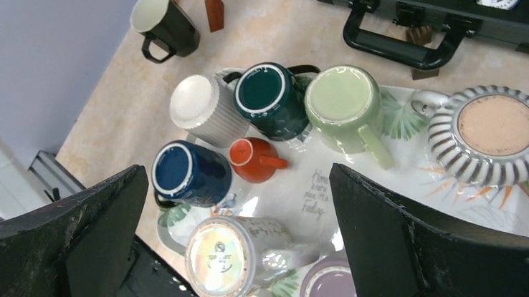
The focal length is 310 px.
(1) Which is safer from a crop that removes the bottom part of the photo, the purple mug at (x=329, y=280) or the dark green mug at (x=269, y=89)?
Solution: the dark green mug
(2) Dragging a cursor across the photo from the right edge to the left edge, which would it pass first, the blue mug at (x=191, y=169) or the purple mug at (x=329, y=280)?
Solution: the purple mug
